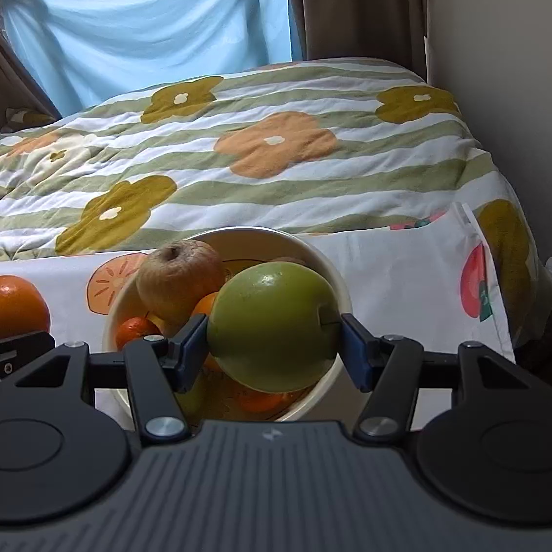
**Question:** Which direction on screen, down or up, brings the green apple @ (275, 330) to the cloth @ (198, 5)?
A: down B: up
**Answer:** B

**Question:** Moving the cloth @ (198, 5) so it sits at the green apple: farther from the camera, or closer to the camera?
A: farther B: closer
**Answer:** B

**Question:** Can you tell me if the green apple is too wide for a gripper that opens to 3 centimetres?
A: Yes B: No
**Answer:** A

